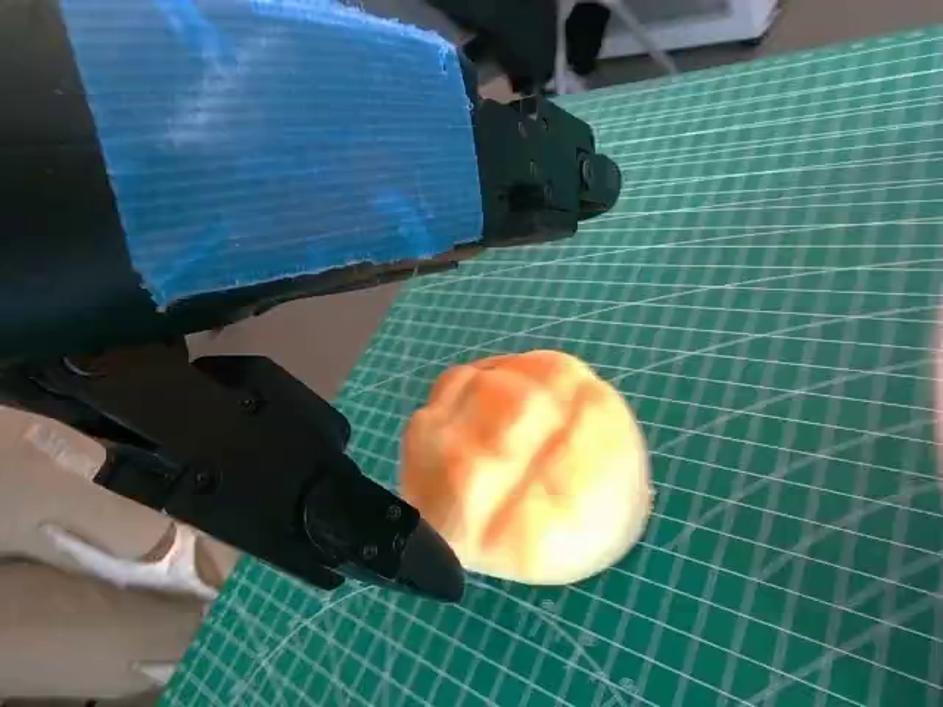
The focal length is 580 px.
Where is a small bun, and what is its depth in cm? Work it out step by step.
Pixel: (531, 464)
Edges: (401, 468), (649, 468)
Size in the image = 649 - 401 = 248 px
Actual size ≈ 7.3 cm
Distance = focal length · actual size / size in the image = 580 · 7.3 / 248 = 17.1 cm
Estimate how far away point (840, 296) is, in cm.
18.5
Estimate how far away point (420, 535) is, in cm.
10.6
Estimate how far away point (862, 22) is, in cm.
118.7
